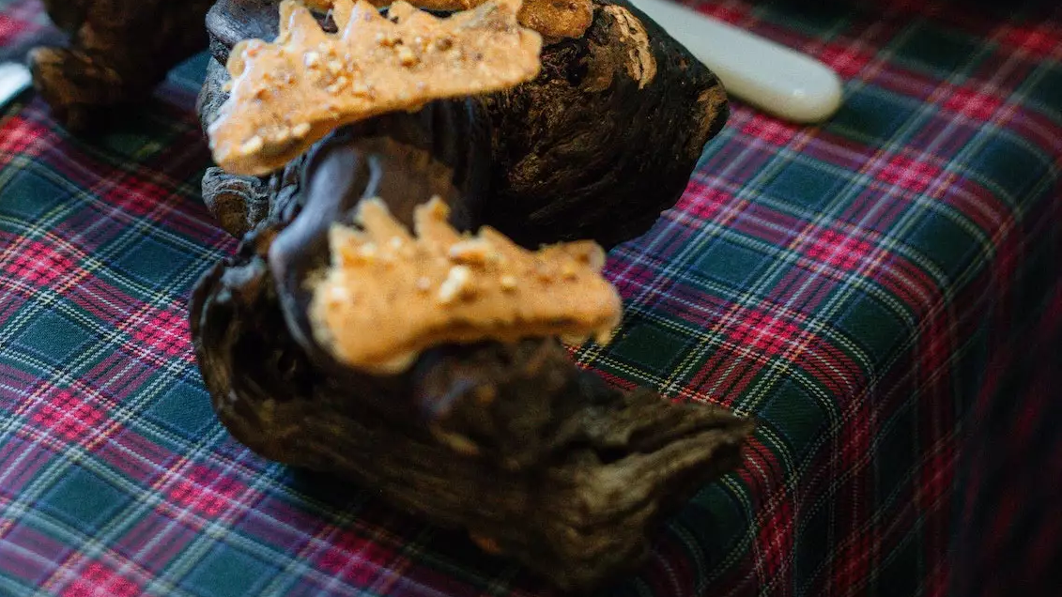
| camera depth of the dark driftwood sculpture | 83 cm. |
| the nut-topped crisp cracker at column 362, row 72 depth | 79 cm. |
